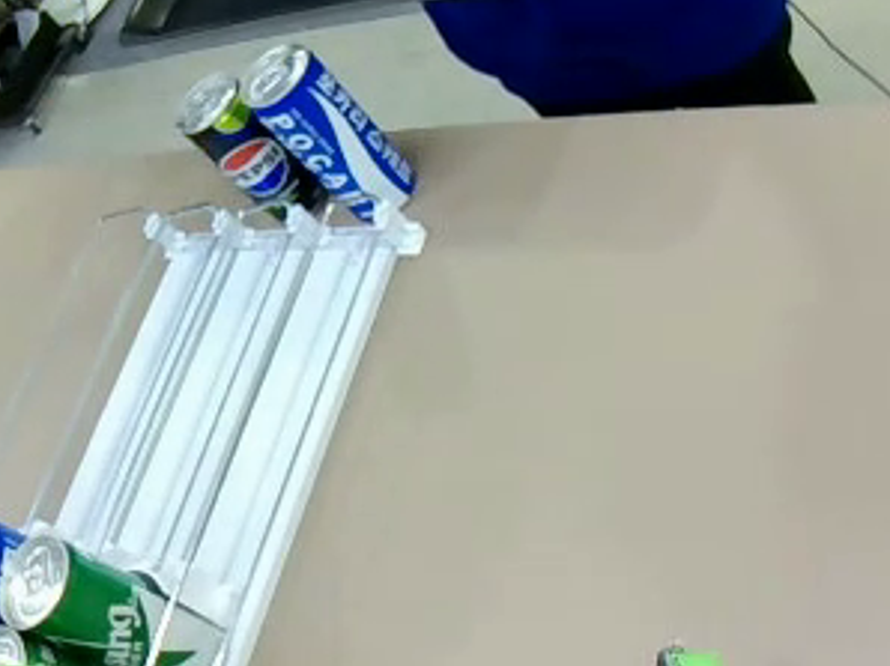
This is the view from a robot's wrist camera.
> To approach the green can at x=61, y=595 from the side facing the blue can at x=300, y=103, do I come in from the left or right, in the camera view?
right
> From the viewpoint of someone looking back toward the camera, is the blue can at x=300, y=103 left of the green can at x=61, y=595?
yes
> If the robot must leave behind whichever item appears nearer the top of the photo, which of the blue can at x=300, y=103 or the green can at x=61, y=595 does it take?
the green can
